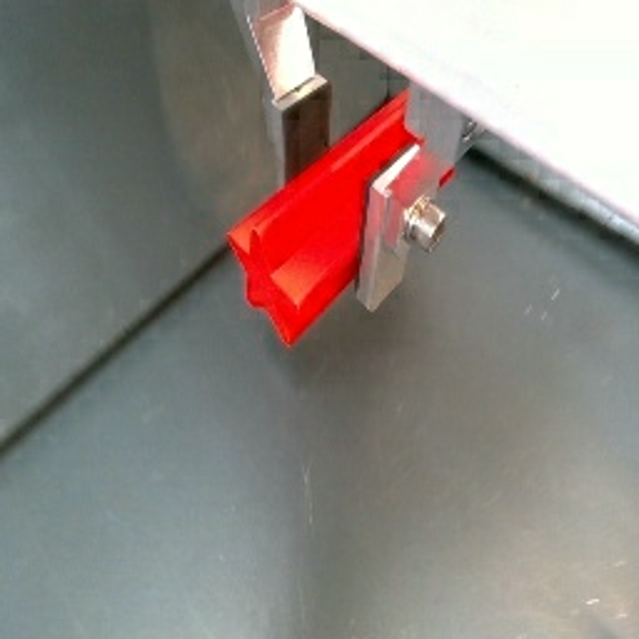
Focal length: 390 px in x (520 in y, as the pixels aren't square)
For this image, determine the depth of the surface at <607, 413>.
0.160 m

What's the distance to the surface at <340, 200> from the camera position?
0.141 m

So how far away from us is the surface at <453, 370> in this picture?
0.169 m

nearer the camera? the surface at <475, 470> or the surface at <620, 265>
The surface at <475, 470>

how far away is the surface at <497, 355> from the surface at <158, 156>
0.165 m

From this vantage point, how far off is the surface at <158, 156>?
0.173 m

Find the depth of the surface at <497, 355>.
0.173 m

